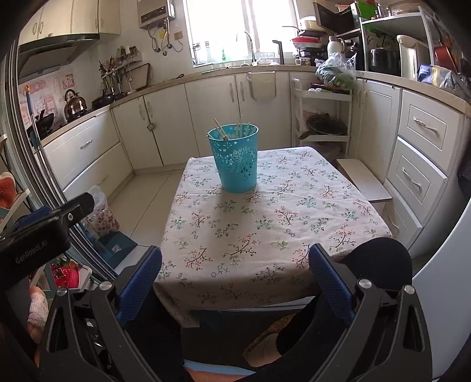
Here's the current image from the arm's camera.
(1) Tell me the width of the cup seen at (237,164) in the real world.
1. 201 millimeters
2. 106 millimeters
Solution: 2
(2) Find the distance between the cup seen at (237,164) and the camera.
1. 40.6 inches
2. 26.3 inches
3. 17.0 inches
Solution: 3
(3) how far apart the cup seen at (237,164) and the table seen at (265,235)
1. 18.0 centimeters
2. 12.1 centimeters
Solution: 1
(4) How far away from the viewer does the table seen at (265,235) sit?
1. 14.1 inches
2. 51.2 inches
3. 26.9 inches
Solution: 1
